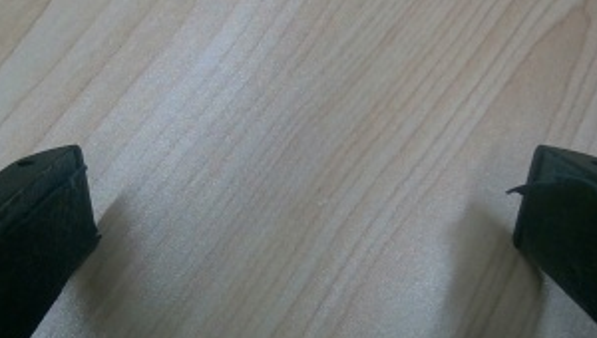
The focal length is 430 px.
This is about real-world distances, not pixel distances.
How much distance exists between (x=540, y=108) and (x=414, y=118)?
0.032 meters

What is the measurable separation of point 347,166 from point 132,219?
5.0 centimetres

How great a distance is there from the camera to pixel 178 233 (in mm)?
92

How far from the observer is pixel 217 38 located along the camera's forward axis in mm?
114

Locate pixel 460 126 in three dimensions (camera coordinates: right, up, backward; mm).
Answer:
(39, 10, -107)

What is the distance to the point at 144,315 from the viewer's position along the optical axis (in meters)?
0.084

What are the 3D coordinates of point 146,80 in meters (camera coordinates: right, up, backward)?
(-0.039, 0.023, -0.107)

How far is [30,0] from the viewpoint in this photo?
116 mm

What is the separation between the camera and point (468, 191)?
0.100m

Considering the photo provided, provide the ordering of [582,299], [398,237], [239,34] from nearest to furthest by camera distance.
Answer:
1. [582,299]
2. [398,237]
3. [239,34]

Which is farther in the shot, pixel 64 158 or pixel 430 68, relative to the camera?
pixel 430 68

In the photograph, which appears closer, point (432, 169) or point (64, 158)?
point (64, 158)

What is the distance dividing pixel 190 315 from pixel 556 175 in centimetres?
7.3

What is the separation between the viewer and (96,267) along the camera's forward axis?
0.088m

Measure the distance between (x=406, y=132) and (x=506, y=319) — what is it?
0.045 meters

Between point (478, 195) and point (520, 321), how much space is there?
0.027 meters

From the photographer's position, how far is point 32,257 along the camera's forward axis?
63 mm

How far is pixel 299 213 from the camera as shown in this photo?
95mm

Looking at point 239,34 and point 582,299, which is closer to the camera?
point 582,299

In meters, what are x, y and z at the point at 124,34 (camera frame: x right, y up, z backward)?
(-0.047, 0.036, -0.113)

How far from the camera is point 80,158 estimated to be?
7.9 cm

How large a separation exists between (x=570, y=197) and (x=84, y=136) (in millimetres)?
101

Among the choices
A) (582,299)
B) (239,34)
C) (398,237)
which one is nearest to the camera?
(582,299)
